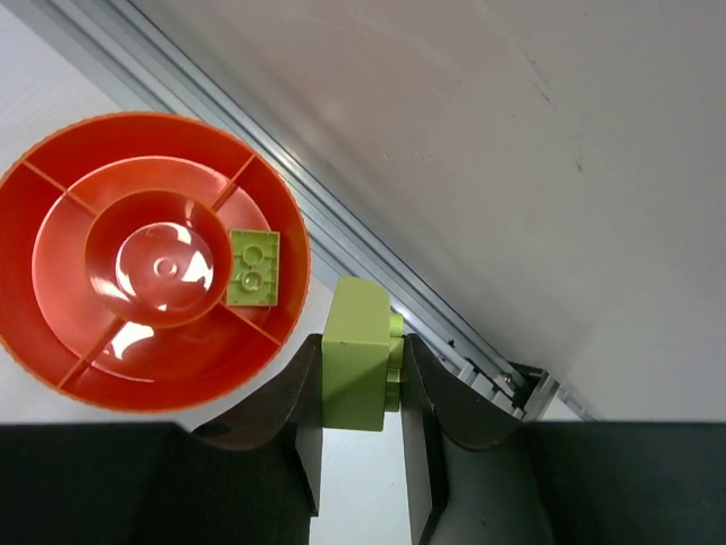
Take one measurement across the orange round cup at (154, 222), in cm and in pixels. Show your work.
Actual size ~ 14.4 cm
Edge pixels: (154, 114), (154, 410)
Size in pixels = 410 - 114 = 296 px
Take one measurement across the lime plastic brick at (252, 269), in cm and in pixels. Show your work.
Actual size ~ 4.3 cm
Edge pixels: (251, 306), (254, 231)
Size in pixels = sqrt((254 - 251)**2 + (306 - 231)**2) = 75 px
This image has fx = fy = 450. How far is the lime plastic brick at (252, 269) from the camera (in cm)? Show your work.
Depth = focal length * actual size / size in pixels = 450 * 4.3 / 75 = 25.8 cm
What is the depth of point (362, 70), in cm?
23.1
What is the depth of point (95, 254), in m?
0.203
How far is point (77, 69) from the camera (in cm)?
29.3
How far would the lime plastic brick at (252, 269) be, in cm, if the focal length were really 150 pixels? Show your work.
Depth = focal length * actual size / size in pixels = 150 * 4.3 / 75 = 8.6 cm
